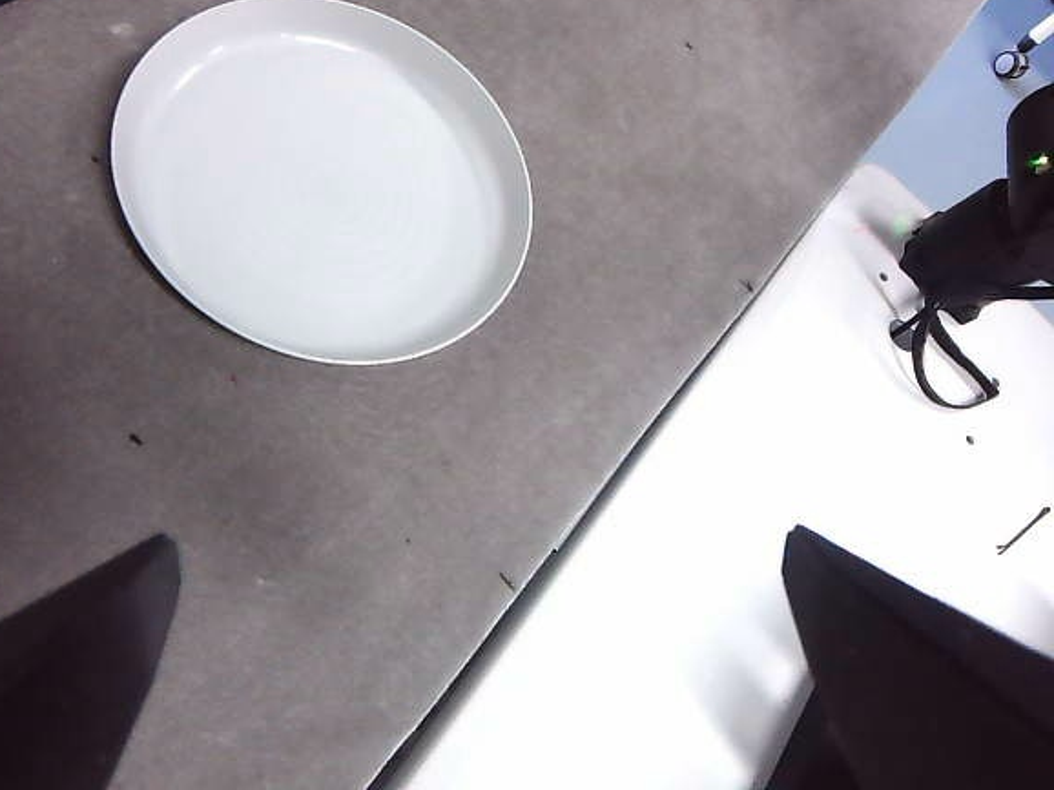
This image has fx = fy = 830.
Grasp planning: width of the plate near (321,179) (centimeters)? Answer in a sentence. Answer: That'd be about 18.7 centimetres.
